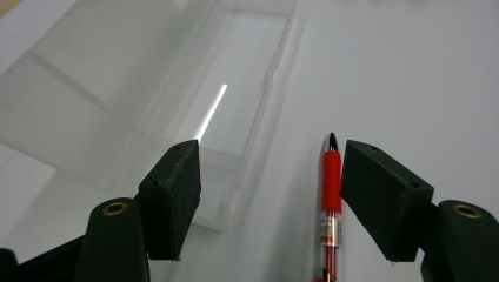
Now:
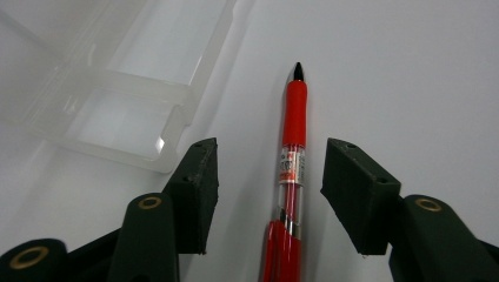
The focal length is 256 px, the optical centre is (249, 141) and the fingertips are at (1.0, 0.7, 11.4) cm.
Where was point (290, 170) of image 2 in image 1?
[330, 234]
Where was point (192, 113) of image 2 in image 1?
[242, 177]
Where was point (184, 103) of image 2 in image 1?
[236, 169]
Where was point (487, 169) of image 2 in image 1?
out of view
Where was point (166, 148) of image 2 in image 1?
[223, 211]
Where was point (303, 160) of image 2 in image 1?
[340, 224]
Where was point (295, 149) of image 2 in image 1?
[333, 215]
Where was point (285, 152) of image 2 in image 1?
[324, 216]
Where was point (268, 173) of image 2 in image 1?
[309, 237]
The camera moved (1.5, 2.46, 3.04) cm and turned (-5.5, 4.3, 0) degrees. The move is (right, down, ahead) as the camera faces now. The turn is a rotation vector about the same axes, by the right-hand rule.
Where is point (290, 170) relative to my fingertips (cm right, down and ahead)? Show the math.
In image 1: (330, 234)
Lens distortion: small
Without the rotation = (330, 234) rotated by (5.5, -4.3, 0) degrees = (307, 205)
Shift in y = 205 − 170 = 35 px
Pixels from centre = 205 − 141 = 64 px
Depth = (focal length × move down − pixels from centre × move ahead) ÷ shift = (256 × 2.46 − 64 × 3.04) ÷ 35 = (629.76 − 194.56) ÷ 35 = 435.2 ÷ 35 = 12.4 cm
Right of the camera = (x − centre x) × depth ÷ focal length = (290 − 249) × 12.4 ÷ 256 = 2.0 cm
Down from the camera = (y − centre y) × depth ÷ focal length = (170 − 141) × 12.4 ÷ 256 = 1.4 cm
Offset = (right, down, depth) − fingertips = (2.0, 1.4, 12.4) − (1.0, 0.7, 11.4) = (1.0, 0.7, 1.0) cm
Is that point where the fingertips would close? maybe
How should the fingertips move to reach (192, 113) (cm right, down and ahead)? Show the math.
In image 1: (242, 177)
Lens distortion: small
Without the rotation = (242, 177) rotated by (5.5, -4.3, 0) degrees = (223, 152)
Shift in y = 152 − 113 = 39 px
Pixels from centre = 152 − 141 = 11 px
Depth = (focal length × move down − pixels from centre × move ahead) ÷ shift = (256 × 2.46 − 11 × 3.04) ÷ 39 = (629.76 − 33.44) ÷ 39 = 596.32 ÷ 39 = 15.3 cm
Right of the camera = (x − centre x) × depth ÷ focal length = (192 − 249) × 15.3 ÷ 256 = -3.4 cm
Down from the camera = (y − centre y) × depth ÷ focal length = (113 − 141) × 15.3 ÷ 256 = -1.7 cm
Offset = (right, down, depth) − fingertips = (-3.4, -1.7, 15.3) − (1.0, 0.7, 11.4) = (-4.4, -2.4, 3.9) cm
Is that point where the fingertips would close? no
